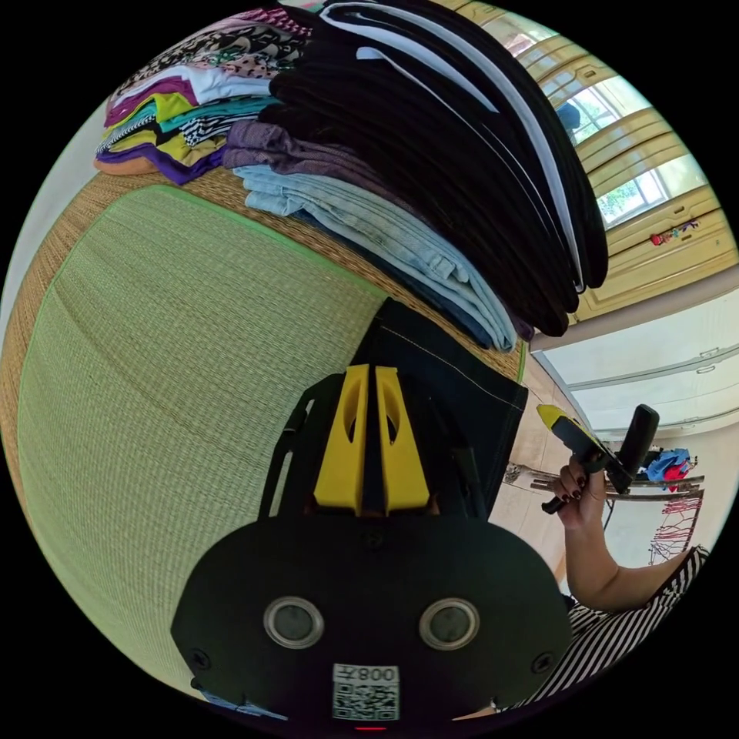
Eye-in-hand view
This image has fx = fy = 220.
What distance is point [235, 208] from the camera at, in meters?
Roughly 0.203m from the viewpoint.

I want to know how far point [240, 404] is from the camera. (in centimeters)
That's 18.2cm.

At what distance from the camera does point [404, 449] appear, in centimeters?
Somewhere near 7.8cm.

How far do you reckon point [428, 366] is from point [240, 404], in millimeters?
It's about 205mm.

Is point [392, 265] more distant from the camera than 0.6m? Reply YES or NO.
NO

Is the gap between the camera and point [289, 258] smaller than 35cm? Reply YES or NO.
YES

